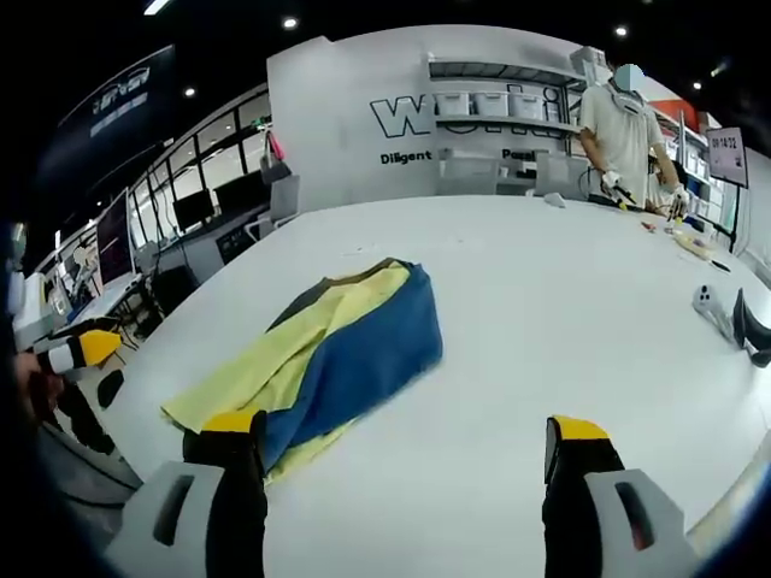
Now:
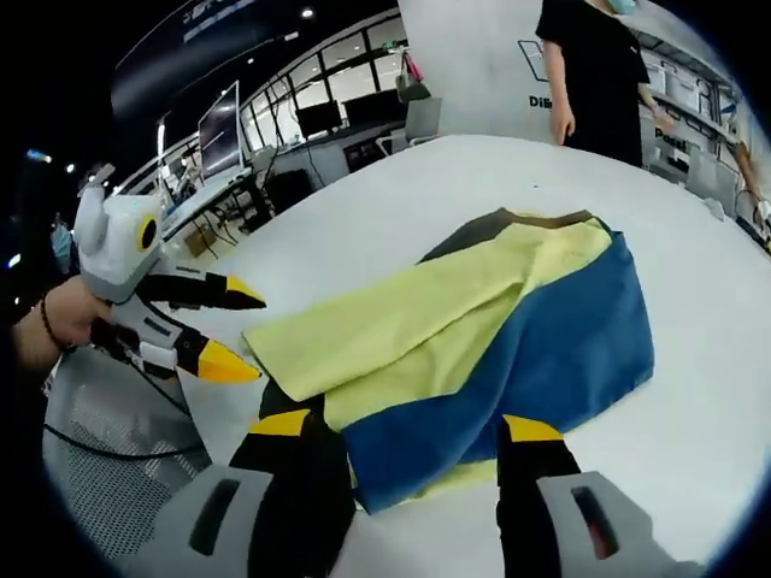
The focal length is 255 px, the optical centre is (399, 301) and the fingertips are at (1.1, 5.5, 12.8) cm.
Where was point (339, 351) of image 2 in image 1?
[222, 399]
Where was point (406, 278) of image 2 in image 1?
[256, 345]
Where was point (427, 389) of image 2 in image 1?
[271, 409]
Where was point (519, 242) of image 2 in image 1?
[329, 300]
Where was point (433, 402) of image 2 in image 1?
[274, 414]
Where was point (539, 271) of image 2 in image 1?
[339, 317]
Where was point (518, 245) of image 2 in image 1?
[328, 302]
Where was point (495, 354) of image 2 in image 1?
[308, 378]
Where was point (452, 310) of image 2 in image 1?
[281, 358]
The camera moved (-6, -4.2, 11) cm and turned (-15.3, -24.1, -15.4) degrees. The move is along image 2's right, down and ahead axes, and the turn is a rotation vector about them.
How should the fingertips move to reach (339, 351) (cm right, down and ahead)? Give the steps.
Match in image 1: (222, 399)
Lens distortion: too large to triangulate
Estimated depth ≈ 19.1 cm
Right of the camera ≈ -4.7 cm
Down from the camera ≈ 3.9 cm
Offset = (right, down, depth) - fingertips = (-4.7, 3.9, 19.1) - (1.1, 5.5, 12.8) = (-5.8, -1.6, 6.3) cm
Between the fingers? no
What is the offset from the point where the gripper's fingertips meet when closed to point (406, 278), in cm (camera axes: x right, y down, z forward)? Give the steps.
Match in image 1: (256, 345)
Lens distortion: too large to triangulate
Estimated depth ≈ 24.6 cm
Right of the camera = (x - centre x) · depth / focal length = (406 - 399) · 24.6 / 255 = 0.7 cm
Down from the camera = (y - centre y) · depth / focal length = (278 - 301) · 24.6 / 255 = -2.2 cm
Offset = (right, down, depth) - fingertips = (0.7, -2.2, 24.6) - (1.1, 5.5, 12.8) = (-0.4, -7.7, 11.8) cm
Between the fingers? no
